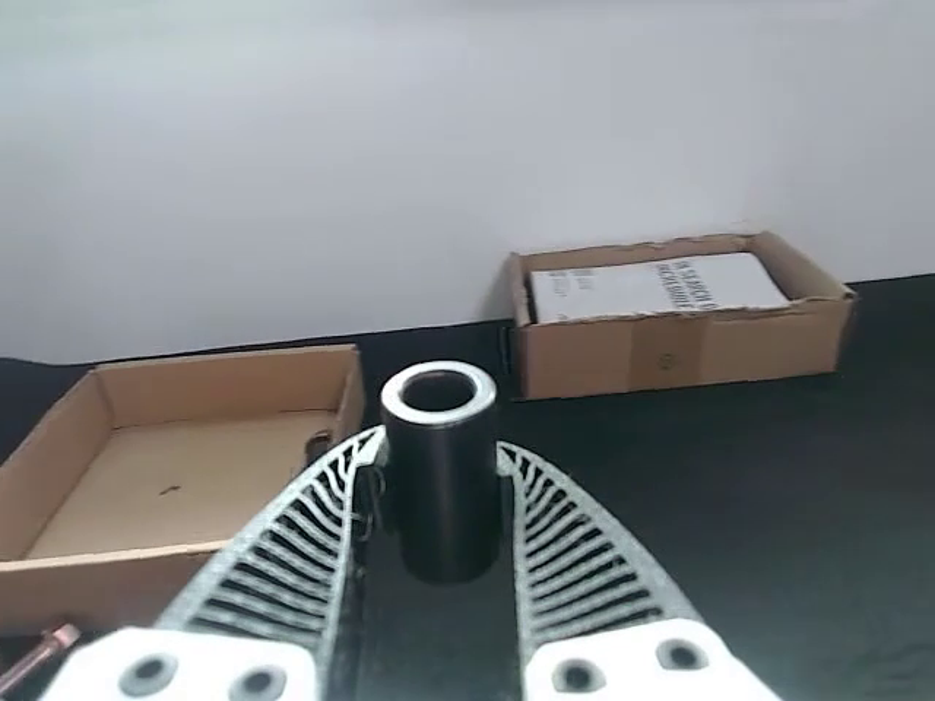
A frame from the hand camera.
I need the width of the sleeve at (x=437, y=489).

0.022 metres

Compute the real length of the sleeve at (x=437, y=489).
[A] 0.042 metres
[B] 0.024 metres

A

